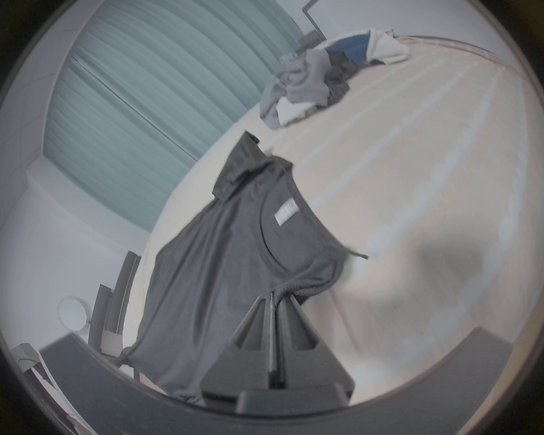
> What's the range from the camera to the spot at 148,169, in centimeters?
141.0
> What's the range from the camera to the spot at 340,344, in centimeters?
8.0
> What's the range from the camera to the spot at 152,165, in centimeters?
139.0
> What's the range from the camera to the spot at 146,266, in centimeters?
57.3
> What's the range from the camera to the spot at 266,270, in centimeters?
14.9
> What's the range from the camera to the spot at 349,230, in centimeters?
12.2
